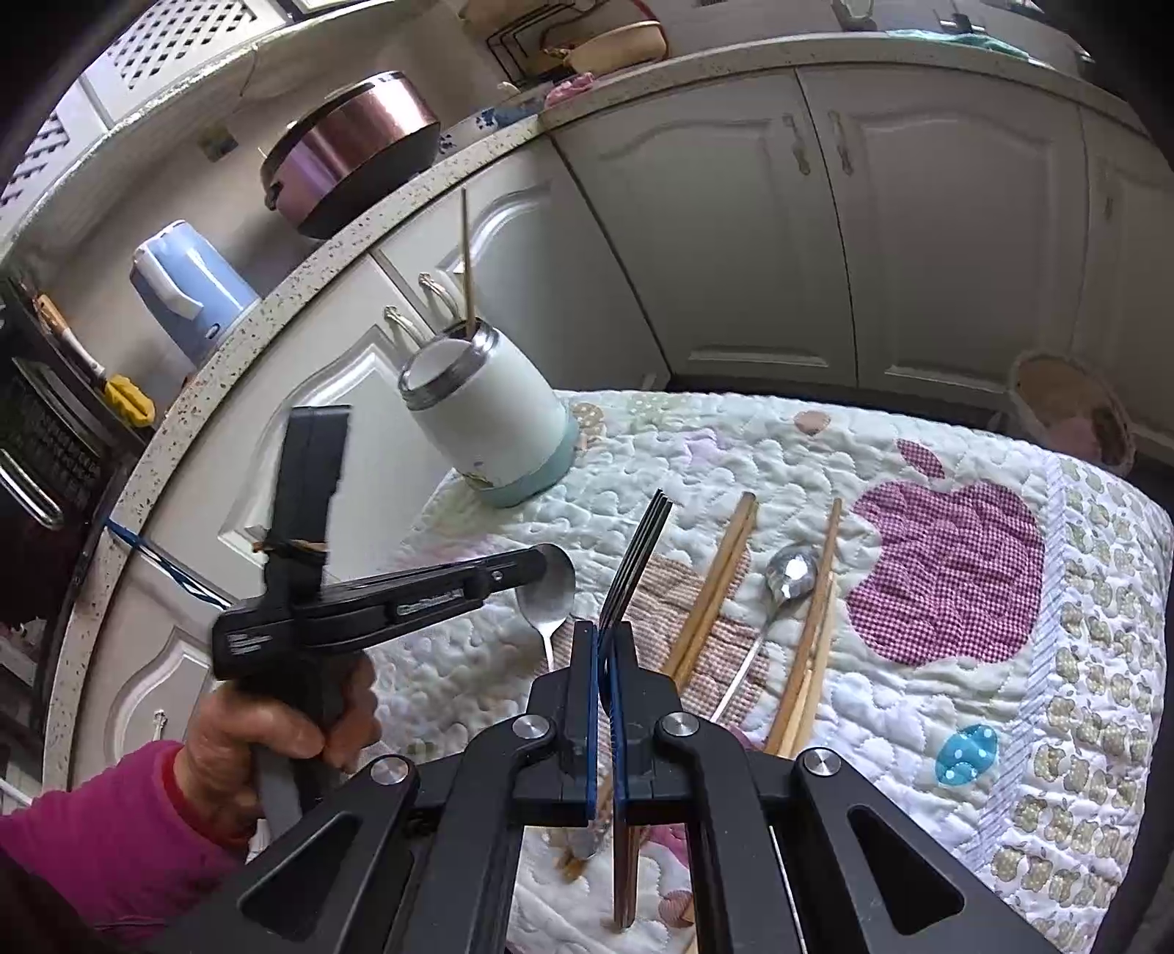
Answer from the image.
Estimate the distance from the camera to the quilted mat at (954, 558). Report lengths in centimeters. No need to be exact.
19
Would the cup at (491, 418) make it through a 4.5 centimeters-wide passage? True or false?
False
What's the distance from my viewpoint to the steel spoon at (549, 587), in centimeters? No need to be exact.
27
